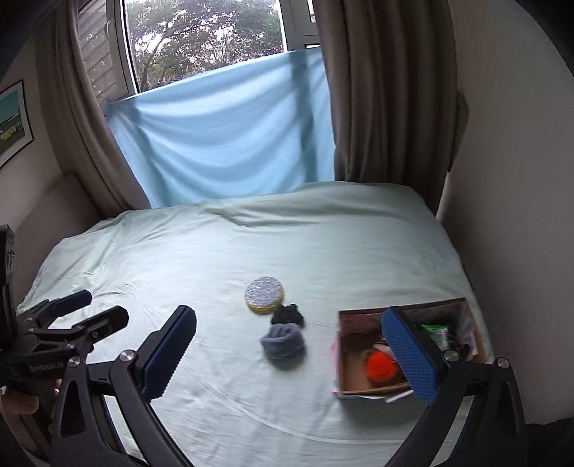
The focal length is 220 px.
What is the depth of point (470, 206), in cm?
65.2
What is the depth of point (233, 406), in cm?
37.6
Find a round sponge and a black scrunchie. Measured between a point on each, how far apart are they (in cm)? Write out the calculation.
Round sponge: at (264, 295), depth ≈ 56.5 cm
Black scrunchie: at (287, 315), depth ≈ 50.3 cm
Offset across the image ≈ 6.9 cm
Depth offset = 56.5 - 50.3 = 6.2 cm
Distance = sqrt(offset across the image^2 + depth offset^2) = sqrt(6.9^2 + 6.2^2) = 9.3 cm
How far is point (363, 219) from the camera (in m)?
0.71
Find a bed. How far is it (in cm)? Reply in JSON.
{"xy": [323, 234], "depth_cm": 69.6}
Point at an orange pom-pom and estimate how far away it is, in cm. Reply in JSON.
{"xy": [381, 366], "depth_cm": 34.8}
